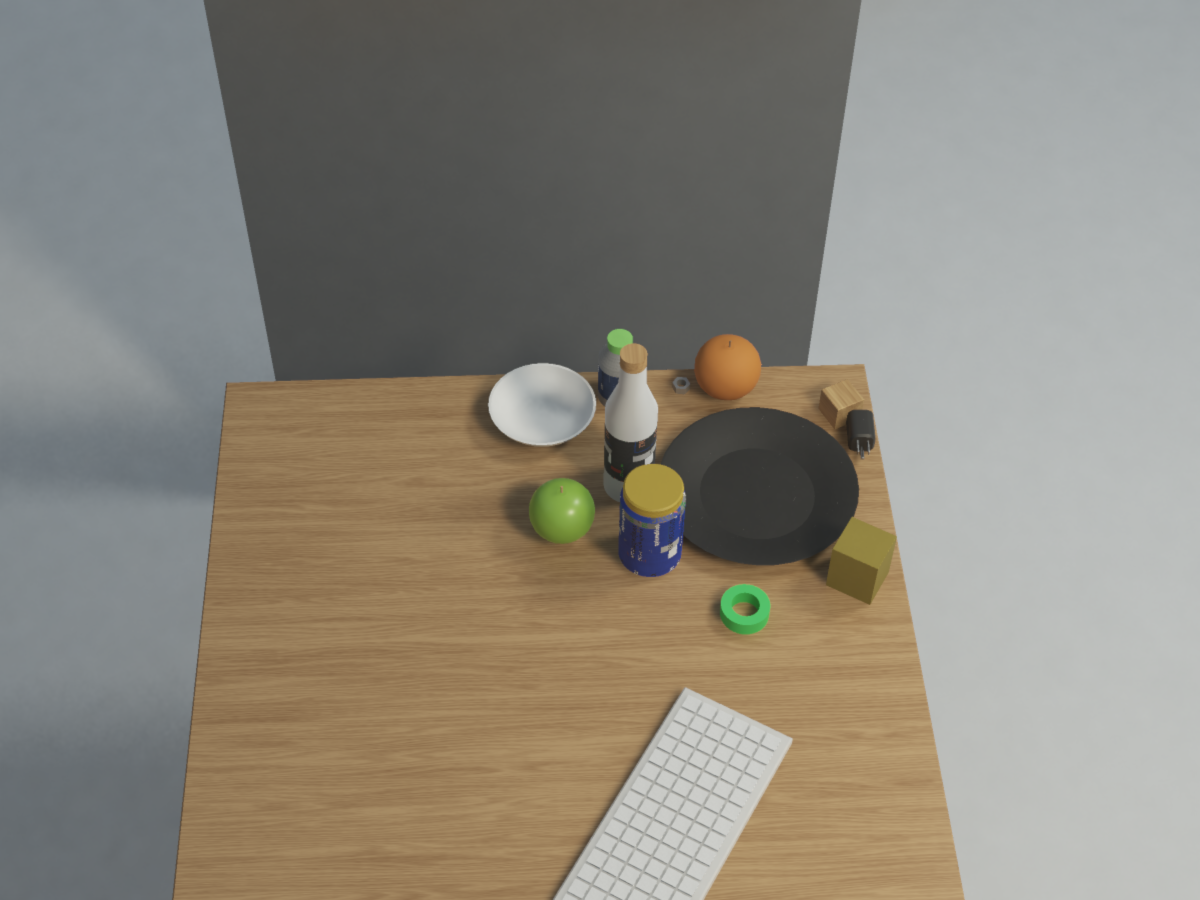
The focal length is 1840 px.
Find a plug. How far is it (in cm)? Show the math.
Position in the image: (860, 431)
Edge pixels: (858, 409), (863, 459)
Size in the image = √((863 - 858)² + (459 - 409)²) = 50 px
Actual size ≈ 6.2 cm
Depth = focal length · actual size / size in the image = 1840 · 6.2 / 50 = 228.2 cm
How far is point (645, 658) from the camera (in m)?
2.036
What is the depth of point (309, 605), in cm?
207.5
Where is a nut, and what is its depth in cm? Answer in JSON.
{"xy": [681, 382], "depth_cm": 228.7}
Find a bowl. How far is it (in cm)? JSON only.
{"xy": [542, 404], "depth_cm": 226.2}
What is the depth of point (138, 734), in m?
2.791
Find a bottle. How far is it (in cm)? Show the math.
Position in the image: (629, 421)
Edge pixels: (605, 421), (656, 423)
Size in the image = √((656 - 605)² + (423 - 421)²) = 51 px
Actual size ≈ 5.7 cm
Depth = focal length · actual size / size in the image = 1840 · 5.7 / 51 = 205.6 cm
